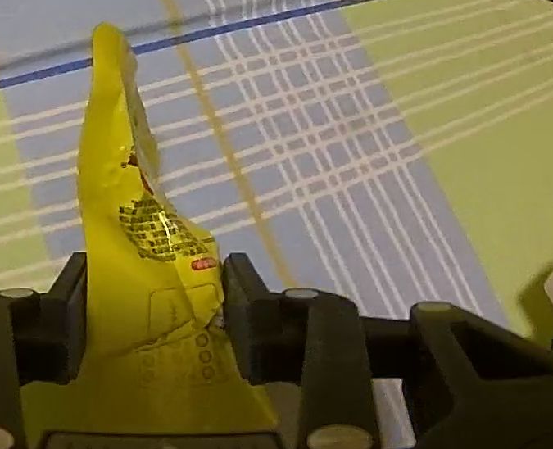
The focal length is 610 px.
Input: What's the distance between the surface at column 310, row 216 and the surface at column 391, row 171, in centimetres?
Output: 4.0 cm
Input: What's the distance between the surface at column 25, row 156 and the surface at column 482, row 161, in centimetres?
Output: 18.1 cm
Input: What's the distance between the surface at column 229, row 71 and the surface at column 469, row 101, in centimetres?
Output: 10.9 cm
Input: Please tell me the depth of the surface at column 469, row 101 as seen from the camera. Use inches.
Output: 10.2 in
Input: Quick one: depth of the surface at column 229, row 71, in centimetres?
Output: 22.6 cm
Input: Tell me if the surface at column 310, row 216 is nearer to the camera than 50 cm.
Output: yes
